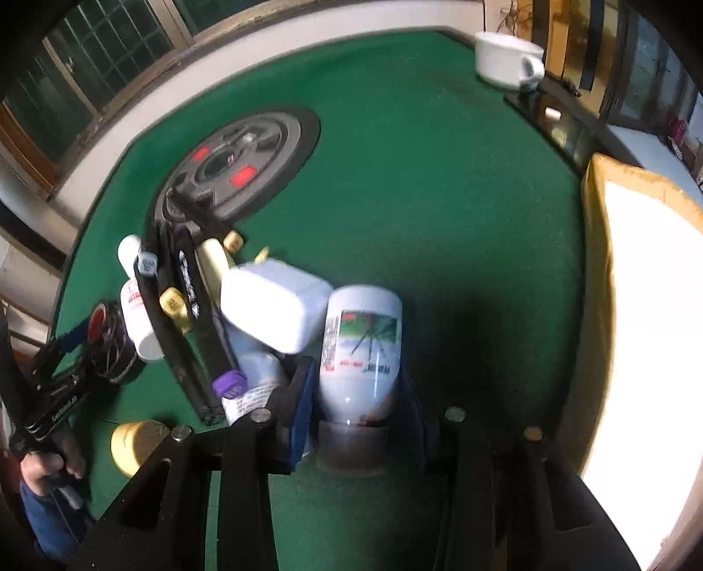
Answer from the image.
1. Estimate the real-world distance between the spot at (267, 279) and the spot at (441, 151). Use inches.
6.3 in
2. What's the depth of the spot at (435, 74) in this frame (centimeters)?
24.3 cm
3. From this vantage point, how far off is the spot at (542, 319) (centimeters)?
12.1 cm
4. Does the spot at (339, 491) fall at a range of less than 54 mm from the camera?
no
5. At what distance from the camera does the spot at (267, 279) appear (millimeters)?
128 mm
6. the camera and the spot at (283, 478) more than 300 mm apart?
no
